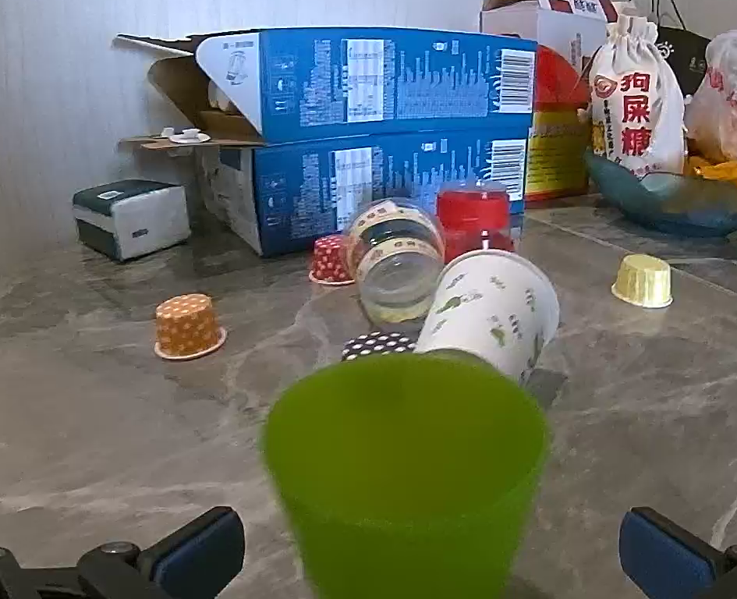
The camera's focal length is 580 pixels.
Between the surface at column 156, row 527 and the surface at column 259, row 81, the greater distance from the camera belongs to the surface at column 259, row 81.
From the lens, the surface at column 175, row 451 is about 11.0 inches away.
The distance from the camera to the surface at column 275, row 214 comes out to 21.0 inches.
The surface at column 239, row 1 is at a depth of 27.1 inches.
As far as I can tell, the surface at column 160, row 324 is 14.6 inches from the camera.
